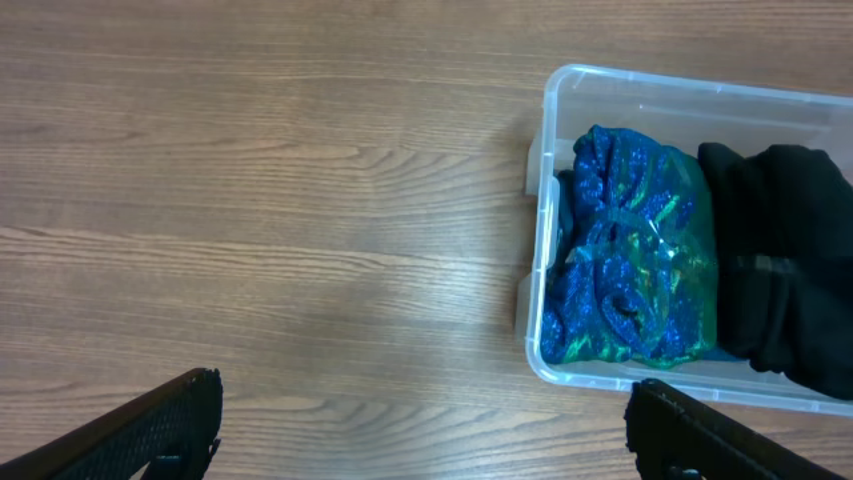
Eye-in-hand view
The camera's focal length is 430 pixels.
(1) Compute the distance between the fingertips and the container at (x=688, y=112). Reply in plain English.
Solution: From the end effector fingertips to the container it is 444 mm.
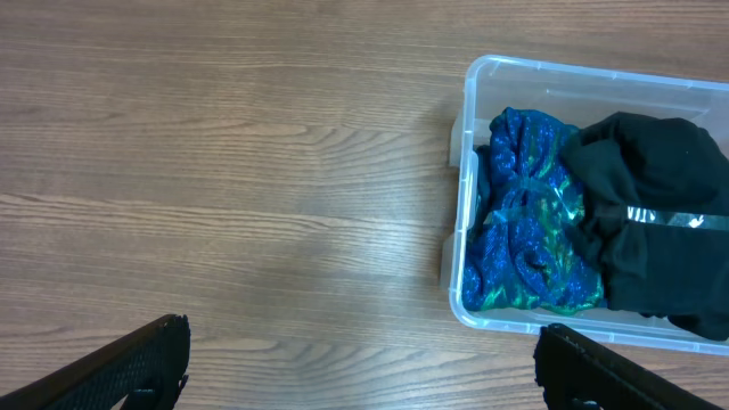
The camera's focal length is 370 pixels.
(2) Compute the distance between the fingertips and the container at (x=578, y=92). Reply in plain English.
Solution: From the end effector fingertips to the container it is 435 mm.
